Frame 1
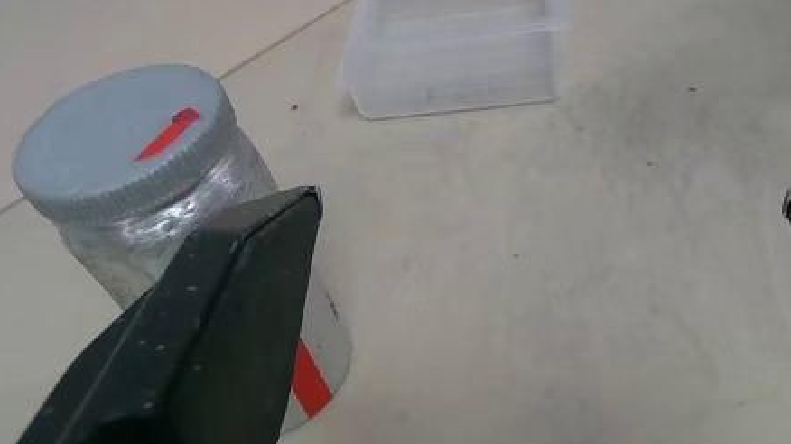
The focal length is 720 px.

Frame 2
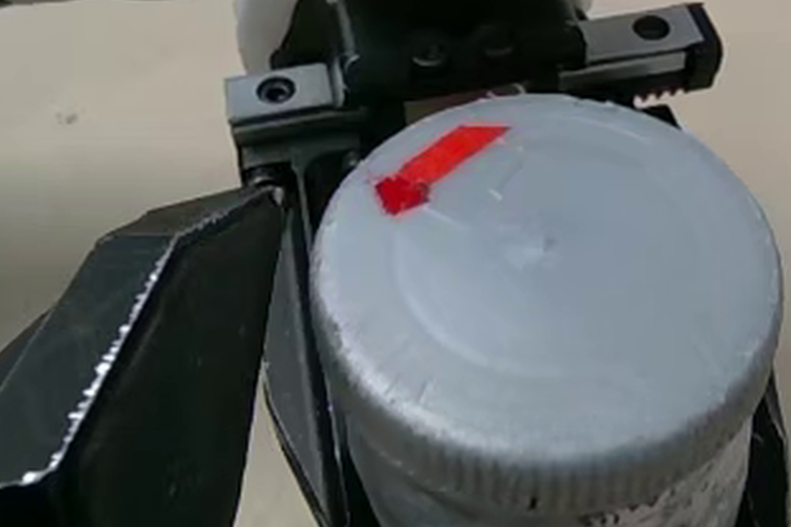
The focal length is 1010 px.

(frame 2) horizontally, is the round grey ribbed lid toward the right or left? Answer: right
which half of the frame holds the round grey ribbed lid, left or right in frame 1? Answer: left
